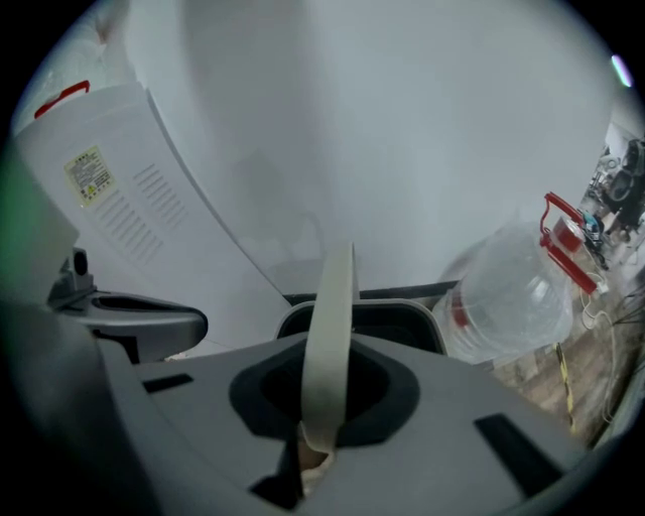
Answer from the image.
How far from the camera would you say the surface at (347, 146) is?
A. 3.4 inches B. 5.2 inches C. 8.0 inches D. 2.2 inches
C. 8.0 inches
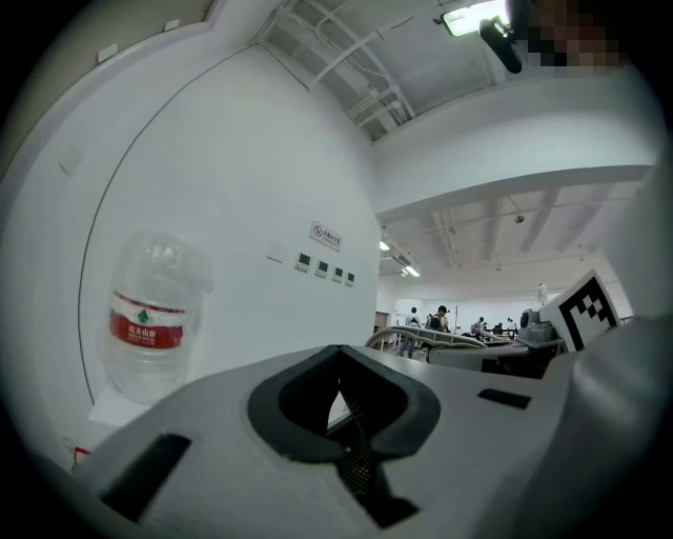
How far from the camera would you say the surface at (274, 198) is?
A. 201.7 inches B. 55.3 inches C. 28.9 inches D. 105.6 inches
C. 28.9 inches
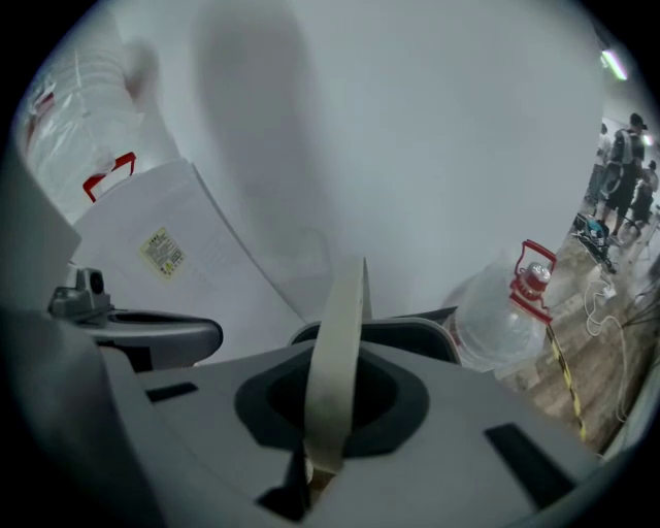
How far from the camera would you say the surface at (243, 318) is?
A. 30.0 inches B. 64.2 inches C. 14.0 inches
C. 14.0 inches
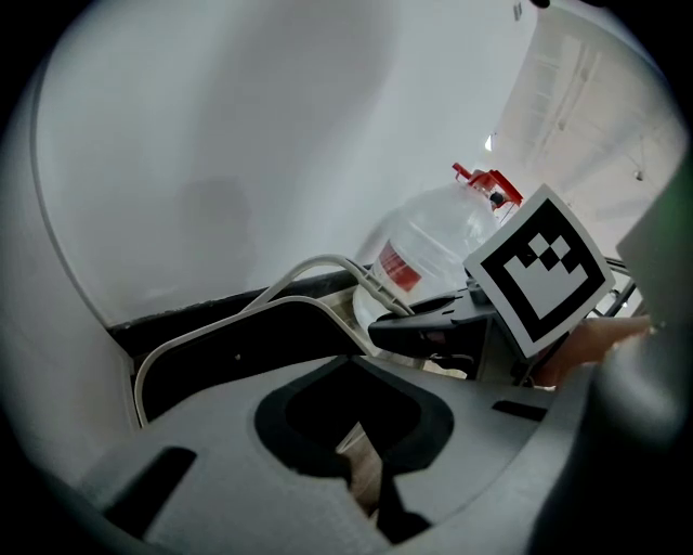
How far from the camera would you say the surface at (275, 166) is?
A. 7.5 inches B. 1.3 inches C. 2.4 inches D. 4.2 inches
A. 7.5 inches
